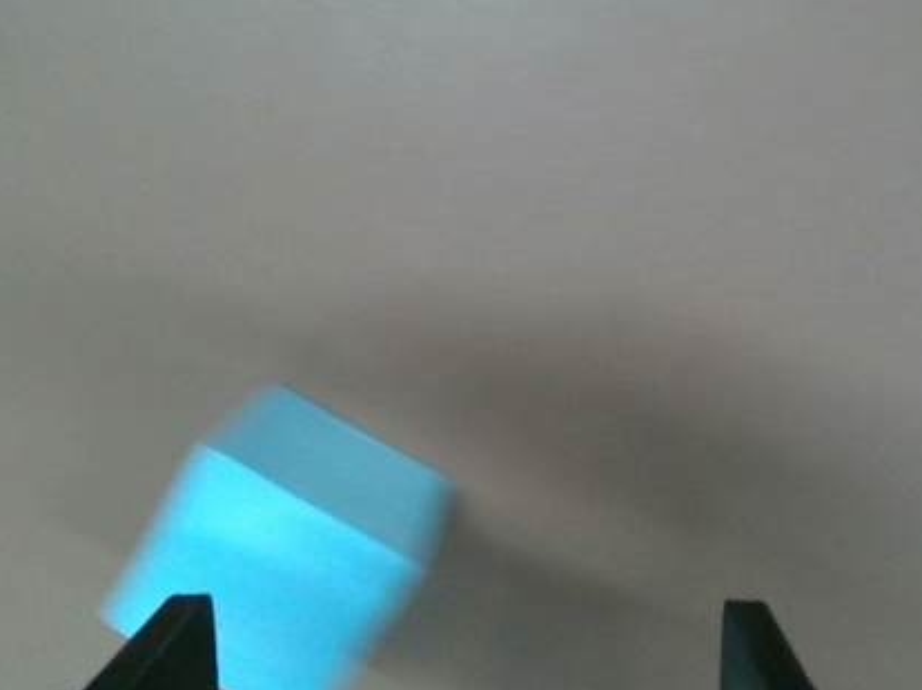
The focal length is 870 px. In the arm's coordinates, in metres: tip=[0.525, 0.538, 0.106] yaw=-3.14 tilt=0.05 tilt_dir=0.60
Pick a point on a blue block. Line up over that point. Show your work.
Blue block: at (272, 582)
Spot straight below the gripper: (511, 440)
Gap right in the picture ≈ -0.059 m
Gap up in the picture ≈ -0.020 m
Picture right, in the arm's axes = (cos(yaw), sin(yaw)) = (cos(-3.14), sin(-3.14)) = (-1.000, -0.002)
Picture up, in the arm's axes = (-sin(yaw), cos(yaw)) = (0.002, -1.000)
Move = gap right * picture right + gap up * picture up = -0.059 * (-1.000, -0.002) + (-0.020) * (0.002, -1.000) = (0.059, 0.020) m
New position = tip + move = (0.525, 0.538) + (0.059, 0.020) = (0.584, 0.558) m
Length of the move = sqrt(0.059^2 + 0.020^2) = 0.062 m
Lined up already (within 0.02 m)? 0.062 >= 0.02, so no
